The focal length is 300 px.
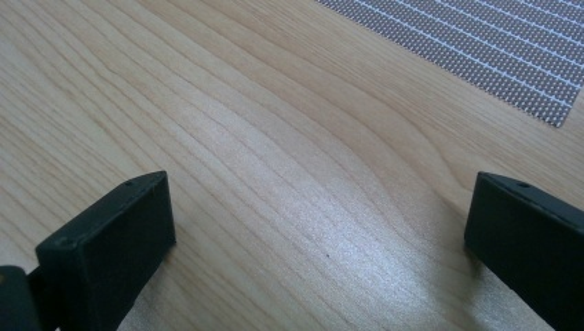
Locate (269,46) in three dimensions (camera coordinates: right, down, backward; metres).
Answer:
(-0.010, -0.054, -0.133)

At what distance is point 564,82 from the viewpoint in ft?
0.402

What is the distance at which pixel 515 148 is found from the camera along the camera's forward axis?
109 mm

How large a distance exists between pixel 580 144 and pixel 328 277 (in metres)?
0.106

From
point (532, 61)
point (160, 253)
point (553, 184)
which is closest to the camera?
point (160, 253)

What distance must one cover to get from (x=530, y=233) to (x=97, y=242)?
8.9 cm

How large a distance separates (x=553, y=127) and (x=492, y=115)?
22 mm

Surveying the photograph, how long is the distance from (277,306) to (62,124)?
4.20 inches

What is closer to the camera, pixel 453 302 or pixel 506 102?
pixel 453 302

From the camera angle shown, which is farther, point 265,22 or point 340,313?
point 265,22

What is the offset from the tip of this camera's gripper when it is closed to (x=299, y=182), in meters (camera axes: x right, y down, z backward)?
(-0.006, -0.002, 0.008)

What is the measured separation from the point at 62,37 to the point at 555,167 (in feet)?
0.692

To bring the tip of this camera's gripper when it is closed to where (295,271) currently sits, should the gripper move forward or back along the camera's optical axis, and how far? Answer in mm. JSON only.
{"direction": "back", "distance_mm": 21}

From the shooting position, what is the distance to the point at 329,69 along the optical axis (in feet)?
0.416

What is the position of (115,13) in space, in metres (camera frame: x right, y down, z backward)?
(-0.085, -0.074, -0.144)

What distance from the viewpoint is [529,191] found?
0.227ft

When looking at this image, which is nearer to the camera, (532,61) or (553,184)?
(553,184)

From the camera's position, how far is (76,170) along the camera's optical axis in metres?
0.107

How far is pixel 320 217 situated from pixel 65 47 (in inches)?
5.39

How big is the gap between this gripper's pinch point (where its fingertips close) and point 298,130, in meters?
0.023

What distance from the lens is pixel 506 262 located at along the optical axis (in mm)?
72

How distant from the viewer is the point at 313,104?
0.119 m

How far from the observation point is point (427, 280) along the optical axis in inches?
3.53

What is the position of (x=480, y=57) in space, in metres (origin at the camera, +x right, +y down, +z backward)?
(0.082, -0.047, -0.129)

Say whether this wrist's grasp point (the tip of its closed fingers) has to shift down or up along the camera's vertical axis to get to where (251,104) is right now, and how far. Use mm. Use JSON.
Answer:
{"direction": "up", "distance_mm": 33}

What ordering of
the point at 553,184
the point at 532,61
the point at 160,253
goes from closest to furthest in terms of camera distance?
the point at 160,253, the point at 553,184, the point at 532,61

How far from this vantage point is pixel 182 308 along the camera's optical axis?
0.087 m
